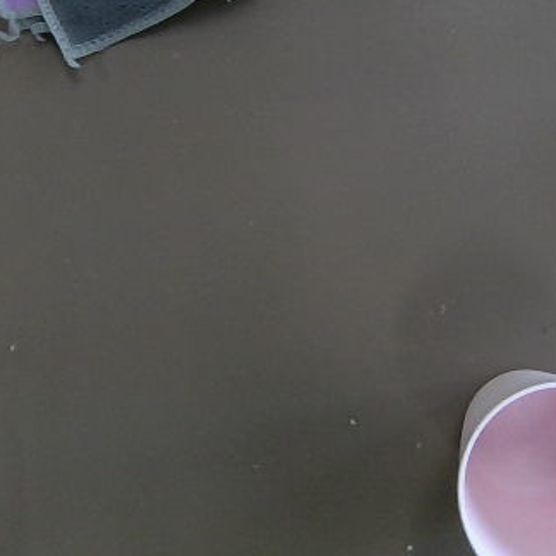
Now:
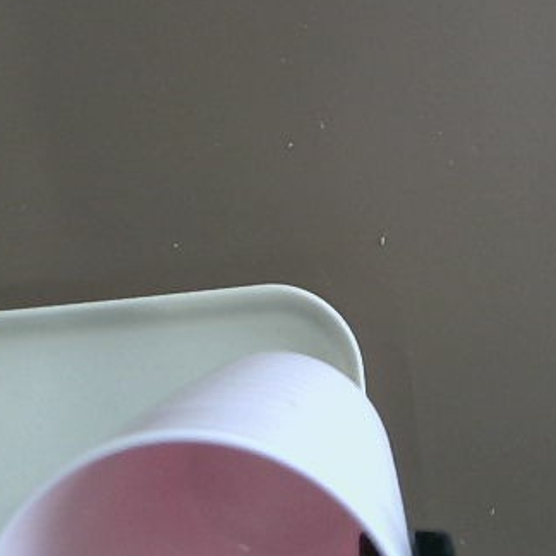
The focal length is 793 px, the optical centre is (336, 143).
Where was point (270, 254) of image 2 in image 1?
out of view
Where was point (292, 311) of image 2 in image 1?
out of view
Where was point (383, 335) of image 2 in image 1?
[5, 430]
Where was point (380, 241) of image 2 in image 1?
[10, 349]
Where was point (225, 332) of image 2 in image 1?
out of view
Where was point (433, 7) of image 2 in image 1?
[73, 156]
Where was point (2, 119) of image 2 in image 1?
out of view
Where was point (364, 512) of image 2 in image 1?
out of view
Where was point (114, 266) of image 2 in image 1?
out of view
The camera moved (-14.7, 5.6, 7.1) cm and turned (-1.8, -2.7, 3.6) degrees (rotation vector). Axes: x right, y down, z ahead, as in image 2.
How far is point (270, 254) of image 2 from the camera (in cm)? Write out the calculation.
In image 1: out of view, so can't triangulate
Depth by eye ≈ 31.8 cm
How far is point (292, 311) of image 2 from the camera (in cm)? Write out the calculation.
In image 1: out of view, so can't triangulate
Depth by eye ≈ 31.2 cm
